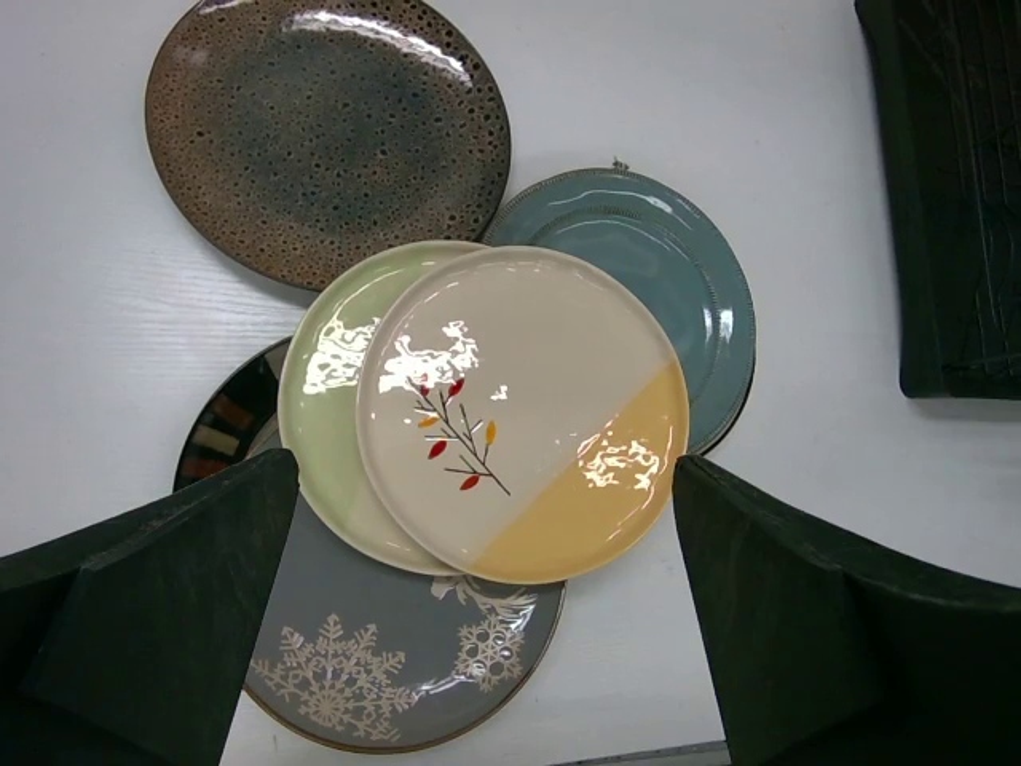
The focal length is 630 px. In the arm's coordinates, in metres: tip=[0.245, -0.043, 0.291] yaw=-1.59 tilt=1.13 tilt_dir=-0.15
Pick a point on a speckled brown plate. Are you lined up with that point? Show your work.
Speckled brown plate: pixel (327, 134)
Going straight down, the gripper lands at: (386, 507)
Offset right in the image ≈ -0.051 m
Offset up in the image ≈ 0.259 m
Image right, in the arm's axes = (cos(yaw), sin(yaw)) = (cos(-1.59), sin(-1.59)) = (-0.019, -1.000)
Image up, in the arm's axes = (-sin(yaw), cos(yaw)) = (1.000, -0.019)
Move = offset right × image right + offset up × image up = -0.051 × (-0.019, -1.000) + 0.259 × (1.000, -0.019) = (0.260, 0.046) m
Target = tip + move = (0.245, -0.043) + (0.260, 0.046) = (0.505, 0.003) m
Distance to move = √(0.260² + 0.046²) = 0.264 m
Lined up (within 0.02 m)? 0.264 ≥ 0.02, so no
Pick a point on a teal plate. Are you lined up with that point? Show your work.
Teal plate: pixel (614, 219)
Going straight down, the gripper lands at: (386, 507)
Offset right in the image ≈ 0.159 m
Offset up in the image ≈ 0.216 m
Image right, in the arm's axes = (cos(yaw), sin(yaw)) = (cos(-1.59), sin(-1.59)) = (-0.019, -1.000)
Image up, in the arm's axes = (-sin(yaw), cos(yaw)) = (1.000, -0.019)
Move = offset right × image right + offset up × image up = 0.159 × (-0.019, -1.000) + 0.216 × (1.000, -0.019) = (0.213, -0.163) m
Target = tip + move = (0.245, -0.043) + (0.213, -0.163) = (0.458, -0.206) m
Distance to move = √(0.213² + (-0.163)²) = 0.268 m
Lined up (within 0.02 m)? 0.268 ≥ 0.02, so no
